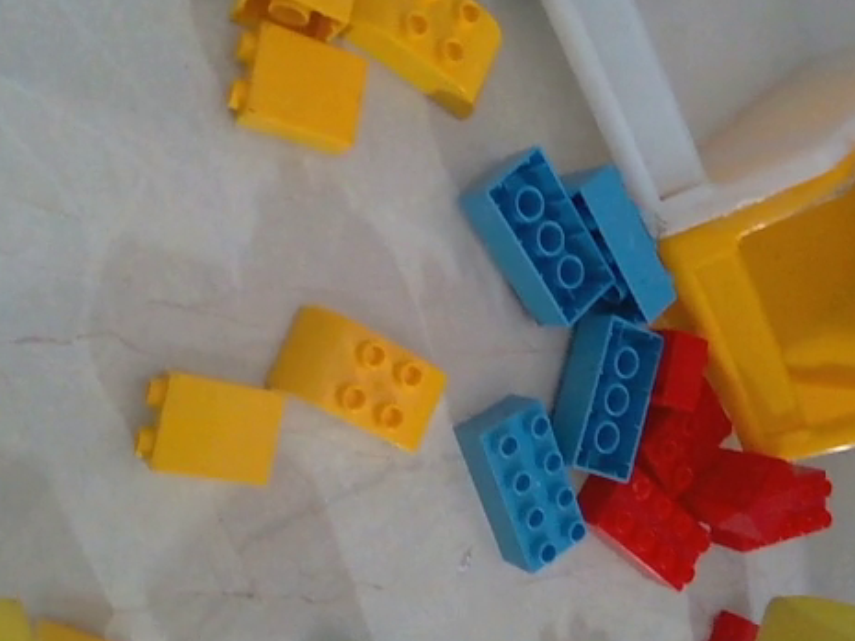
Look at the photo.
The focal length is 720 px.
Query: Suppose a camera move to centre the white container at 740,48 is too small. Which side of centre will the white container at 740,48 still be on, right or left?
Result: right
Query: In Hebrew reading order, which of the blue brick at 515,461 or the yellow brick at 217,428 would be read first?
Result: the blue brick
Query: Drawing a vertical divider line midway between the blue brick at 515,461 and the yellow brick at 217,428, which side of it is the yellow brick at 217,428 on, left or right?
Result: left
